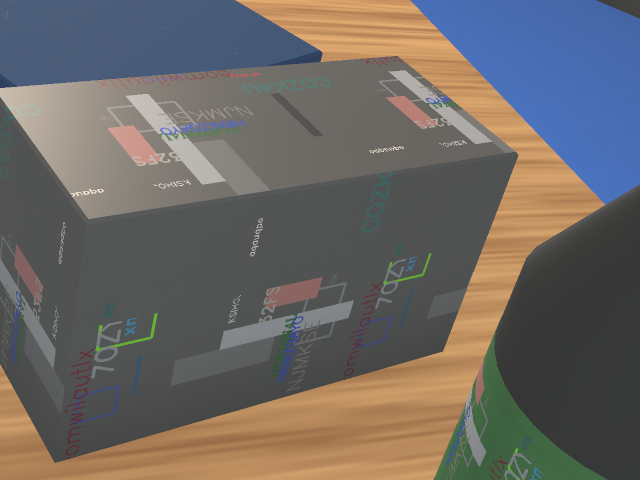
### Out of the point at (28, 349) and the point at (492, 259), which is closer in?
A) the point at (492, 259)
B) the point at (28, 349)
B)

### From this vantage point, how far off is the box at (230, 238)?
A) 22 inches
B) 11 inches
B)

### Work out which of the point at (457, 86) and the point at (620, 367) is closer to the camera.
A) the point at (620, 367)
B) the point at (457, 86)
A)

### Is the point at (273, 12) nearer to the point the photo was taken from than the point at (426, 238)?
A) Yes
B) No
B)

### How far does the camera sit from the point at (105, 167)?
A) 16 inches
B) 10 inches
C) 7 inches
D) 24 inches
B)

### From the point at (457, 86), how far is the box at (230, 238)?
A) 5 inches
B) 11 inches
B)

